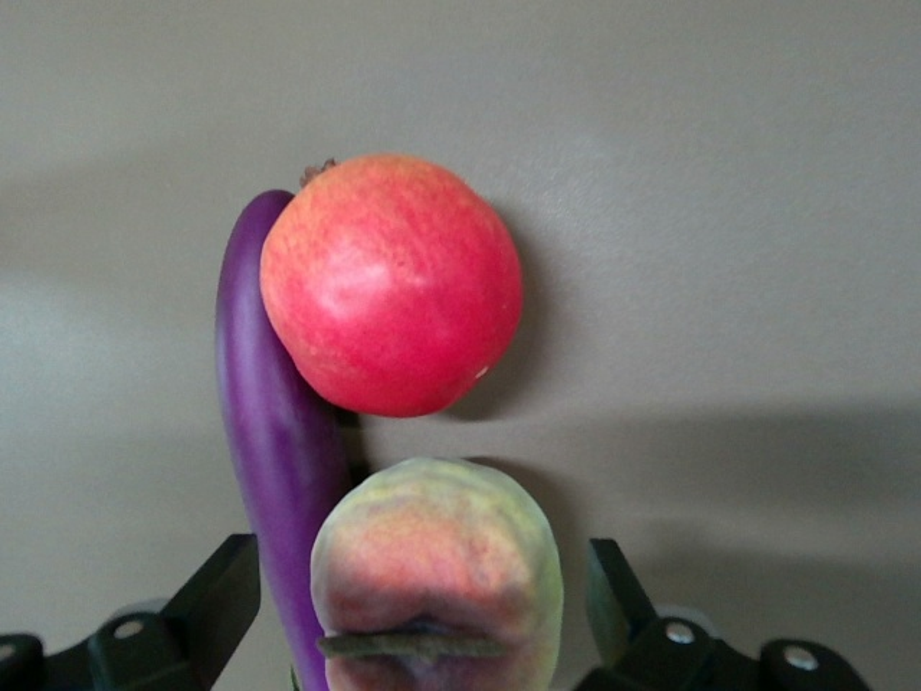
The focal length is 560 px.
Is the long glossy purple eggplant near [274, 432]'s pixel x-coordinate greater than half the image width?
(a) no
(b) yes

(a) no

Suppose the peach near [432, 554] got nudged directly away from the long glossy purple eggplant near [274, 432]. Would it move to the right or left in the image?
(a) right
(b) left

(a) right

